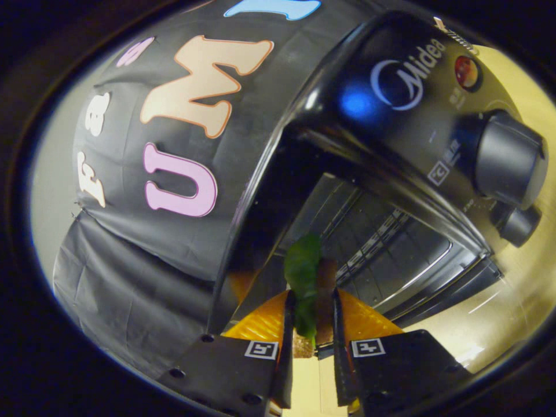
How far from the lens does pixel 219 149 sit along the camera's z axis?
1.674ft

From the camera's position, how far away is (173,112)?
1.370 ft

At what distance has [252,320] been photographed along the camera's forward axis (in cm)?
9.0

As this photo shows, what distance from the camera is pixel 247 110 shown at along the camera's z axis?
0.435m

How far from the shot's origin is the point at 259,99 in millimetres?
414

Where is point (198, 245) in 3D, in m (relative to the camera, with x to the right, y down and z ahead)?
(-0.333, 0.167, 0.727)

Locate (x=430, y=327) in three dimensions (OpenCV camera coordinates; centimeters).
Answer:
(14.2, 13.7, 10.4)

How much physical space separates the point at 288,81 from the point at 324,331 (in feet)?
1.772

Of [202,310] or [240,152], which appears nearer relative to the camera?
[240,152]

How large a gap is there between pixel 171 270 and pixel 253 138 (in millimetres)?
735

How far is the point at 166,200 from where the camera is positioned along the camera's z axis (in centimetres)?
62.4

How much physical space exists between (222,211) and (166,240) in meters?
0.333

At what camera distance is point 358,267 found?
0.673 ft

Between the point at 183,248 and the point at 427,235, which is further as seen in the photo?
the point at 183,248

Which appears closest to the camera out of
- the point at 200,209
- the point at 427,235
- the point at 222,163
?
the point at 427,235

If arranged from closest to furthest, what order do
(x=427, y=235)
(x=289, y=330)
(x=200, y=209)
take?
(x=289, y=330)
(x=427, y=235)
(x=200, y=209)

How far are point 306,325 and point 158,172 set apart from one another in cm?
66.6

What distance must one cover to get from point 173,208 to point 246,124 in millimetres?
440

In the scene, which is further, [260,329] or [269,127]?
[269,127]

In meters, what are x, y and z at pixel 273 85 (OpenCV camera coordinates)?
(-0.030, -0.357, 0.386)

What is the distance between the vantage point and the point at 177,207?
644mm

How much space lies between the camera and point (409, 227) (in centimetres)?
15.6

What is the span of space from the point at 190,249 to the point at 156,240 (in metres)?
0.183
